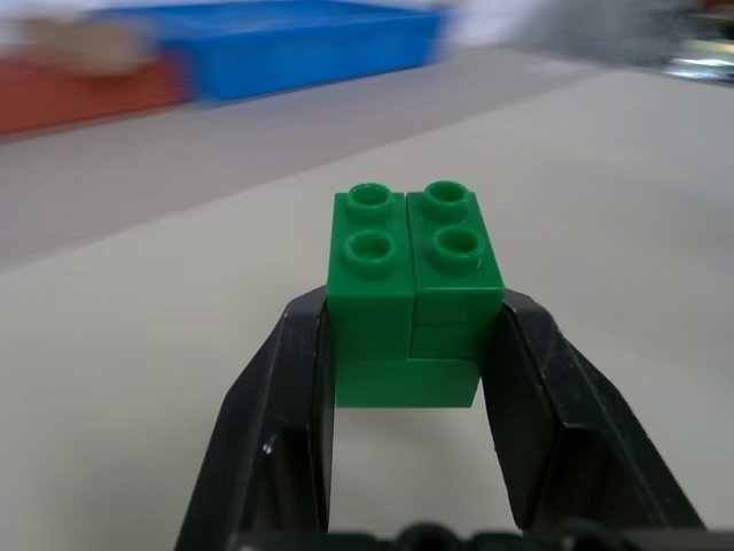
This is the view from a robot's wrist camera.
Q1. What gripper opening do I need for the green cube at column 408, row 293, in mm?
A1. about 31 mm

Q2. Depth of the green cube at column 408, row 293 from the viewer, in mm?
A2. about 80 mm

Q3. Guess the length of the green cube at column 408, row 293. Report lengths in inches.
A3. about 1.8 in

